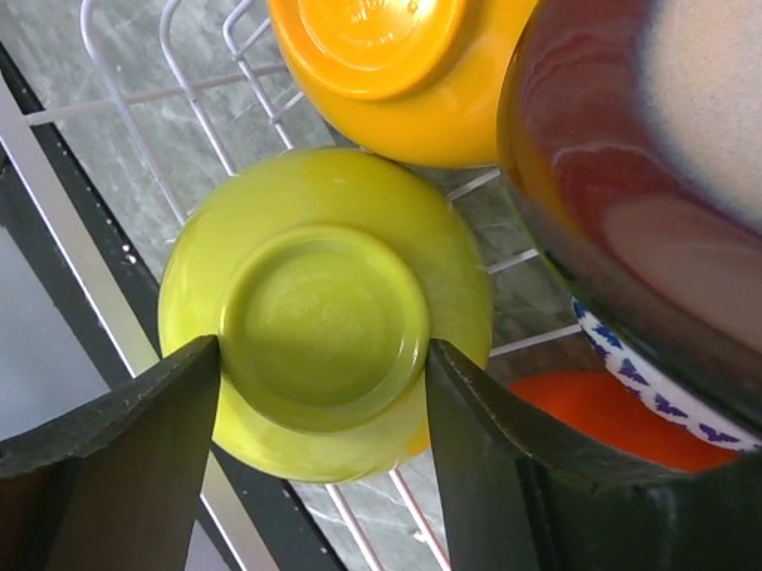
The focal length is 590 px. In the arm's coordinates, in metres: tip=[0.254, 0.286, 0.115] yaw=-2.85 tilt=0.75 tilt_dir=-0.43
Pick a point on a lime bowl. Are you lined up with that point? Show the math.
Lime bowl: at (322, 316)
Where the gripper would land, going straight down: (320, 351)
Gap right in the image ≈ 0.003 m
Gap up in the image ≈ 0.011 m
Image right, in the arm's axes = (cos(yaw), sin(yaw)) = (cos(-2.85), sin(-2.85)) = (-0.958, -0.287)
Image up, in the arm's axes = (-sin(yaw), cos(yaw)) = (0.287, -0.958)
Move = gap right × image right + gap up × image up = 0.003 × (-0.958, -0.287) + 0.011 × (0.287, -0.958) = (0.000, -0.011) m
New position = tip + move = (0.254, 0.286) + (0.000, -0.011) = (0.254, 0.275) m
Distance to move = √(0.000² + (-0.011)²) = 0.011 m
Lined up (within 0.02 m)? 0.011 < 0.02, so yes
